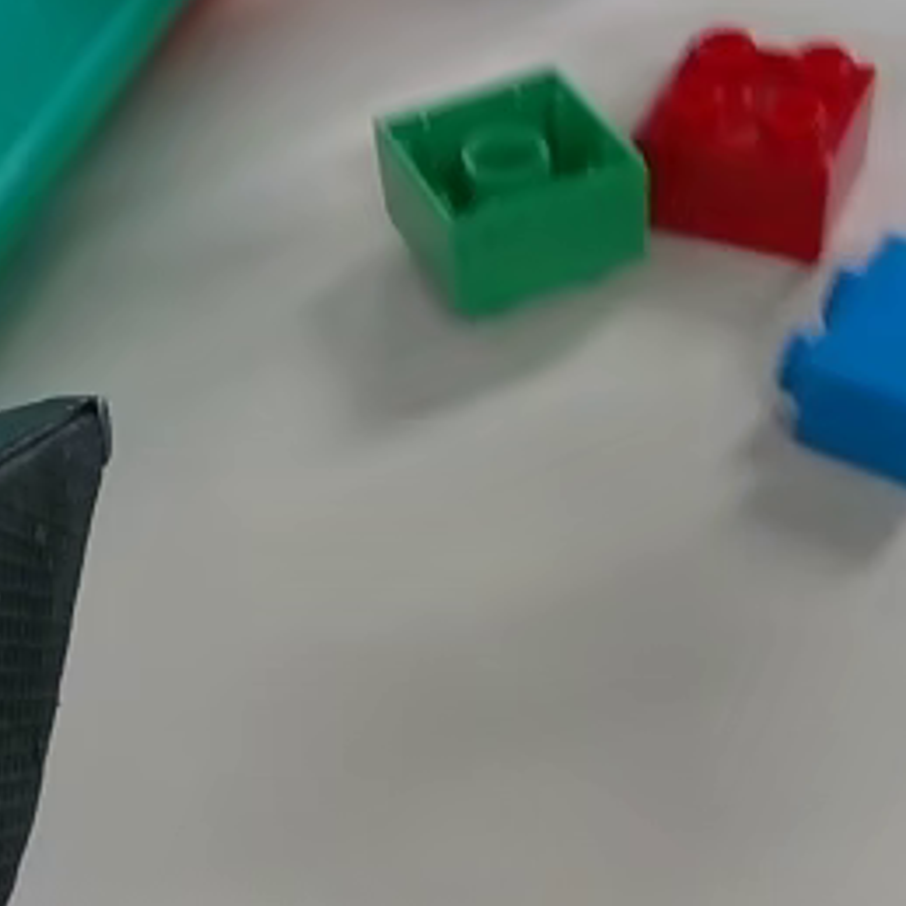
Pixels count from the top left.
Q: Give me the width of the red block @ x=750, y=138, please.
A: about 0.034 m
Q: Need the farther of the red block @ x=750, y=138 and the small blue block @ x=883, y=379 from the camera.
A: the red block
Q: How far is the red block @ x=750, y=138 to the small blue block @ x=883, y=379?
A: about 0.050 m
